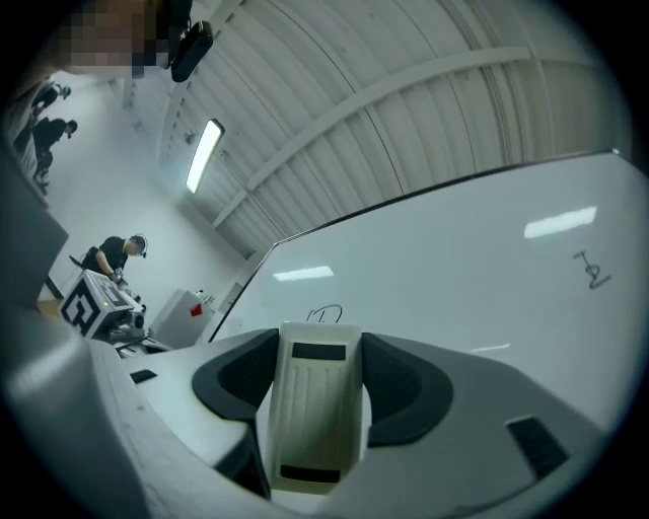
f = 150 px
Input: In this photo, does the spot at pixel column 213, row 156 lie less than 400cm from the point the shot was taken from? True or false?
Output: True
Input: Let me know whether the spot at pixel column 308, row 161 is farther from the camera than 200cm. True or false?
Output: False
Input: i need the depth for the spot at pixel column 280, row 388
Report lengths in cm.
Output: 7.2cm
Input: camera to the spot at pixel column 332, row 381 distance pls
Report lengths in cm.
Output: 7.2cm
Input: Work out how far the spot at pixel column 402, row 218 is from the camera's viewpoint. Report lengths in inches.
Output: 10.2in
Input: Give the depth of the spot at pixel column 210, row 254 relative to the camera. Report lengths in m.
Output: 2.325m
